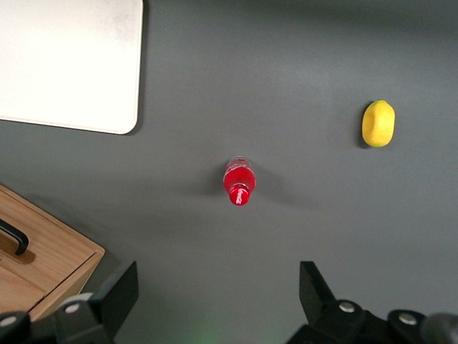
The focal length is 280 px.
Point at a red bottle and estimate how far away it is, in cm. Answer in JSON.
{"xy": [240, 181], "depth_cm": 40.0}
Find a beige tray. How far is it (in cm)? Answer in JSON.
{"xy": [68, 60], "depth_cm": 52.0}
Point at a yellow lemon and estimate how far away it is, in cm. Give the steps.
Position in the image: (378, 124)
Edge pixels: (375, 147), (381, 100)
Apparent span = √((381 − 375)² + (147 − 100)²) = 47 px
Real span ≈ 8.5 cm
Distance = focal length × real span / apparent span = 280 × 8.5 / 47 = 50.6 cm
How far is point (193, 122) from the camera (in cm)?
53.9
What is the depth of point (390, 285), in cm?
60.4
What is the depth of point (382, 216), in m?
0.57
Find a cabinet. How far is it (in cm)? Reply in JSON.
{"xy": [50, 261], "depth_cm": 48.5}
